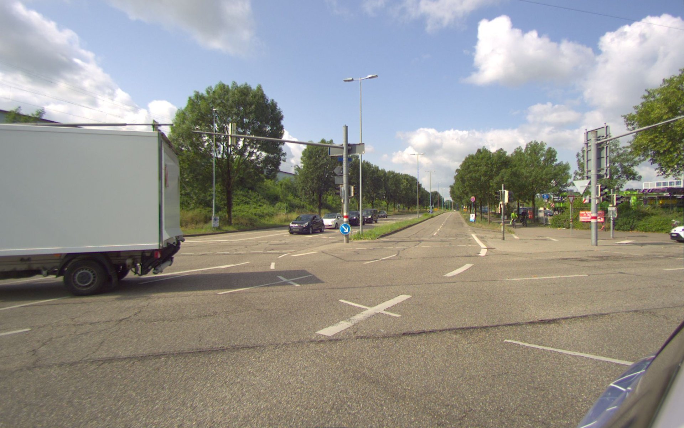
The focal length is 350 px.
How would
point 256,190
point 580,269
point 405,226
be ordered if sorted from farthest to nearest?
1. point 256,190
2. point 405,226
3. point 580,269

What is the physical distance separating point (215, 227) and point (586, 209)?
34539 millimetres

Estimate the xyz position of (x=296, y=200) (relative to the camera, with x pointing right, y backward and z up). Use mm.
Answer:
(-7251, -62757, 1645)

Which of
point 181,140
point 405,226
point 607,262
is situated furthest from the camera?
point 405,226

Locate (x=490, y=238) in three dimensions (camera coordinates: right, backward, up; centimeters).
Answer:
(1015, -2345, -181)

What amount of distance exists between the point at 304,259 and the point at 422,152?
4619 centimetres

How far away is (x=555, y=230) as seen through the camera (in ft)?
105

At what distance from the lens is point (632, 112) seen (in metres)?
33.8

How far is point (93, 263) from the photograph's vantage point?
6855 millimetres

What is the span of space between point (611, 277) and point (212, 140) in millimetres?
30998

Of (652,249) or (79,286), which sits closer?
(79,286)

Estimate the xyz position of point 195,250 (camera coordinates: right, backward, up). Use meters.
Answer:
(-6.34, -15.83, -1.75)

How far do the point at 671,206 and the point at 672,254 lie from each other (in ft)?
83.3

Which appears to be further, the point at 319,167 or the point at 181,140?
the point at 319,167

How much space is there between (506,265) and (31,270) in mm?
12252

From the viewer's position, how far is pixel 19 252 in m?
6.27

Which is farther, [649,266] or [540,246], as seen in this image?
[540,246]

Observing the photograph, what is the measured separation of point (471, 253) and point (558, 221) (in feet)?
87.3

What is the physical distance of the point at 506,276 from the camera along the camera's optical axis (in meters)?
9.21

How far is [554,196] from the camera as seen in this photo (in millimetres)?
39457

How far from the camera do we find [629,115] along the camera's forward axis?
33.7 m

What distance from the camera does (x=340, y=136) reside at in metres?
19.5

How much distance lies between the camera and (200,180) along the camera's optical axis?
3160cm
